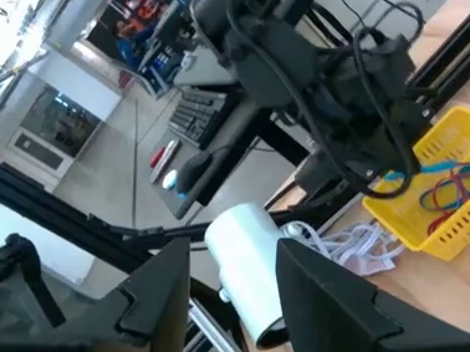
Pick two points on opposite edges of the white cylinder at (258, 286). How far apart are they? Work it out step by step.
Actual span ≈ 17.1 cm
Endpoints: (234, 206), (275, 344)
Span in the image = √((275 - 234)² + (344 - 206)²) = 144 px
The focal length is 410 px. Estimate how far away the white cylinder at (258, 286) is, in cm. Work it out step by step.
Depth = focal length × actual span / span in the image = 410 × 17.1 / 144 = 48.7 cm
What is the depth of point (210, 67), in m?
1.125
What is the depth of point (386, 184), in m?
0.486
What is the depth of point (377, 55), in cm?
34.4
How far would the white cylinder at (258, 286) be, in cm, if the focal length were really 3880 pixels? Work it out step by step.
Depth = focal length × actual span / span in the image = 3880 × 17.1 / 144 = 460.8 cm
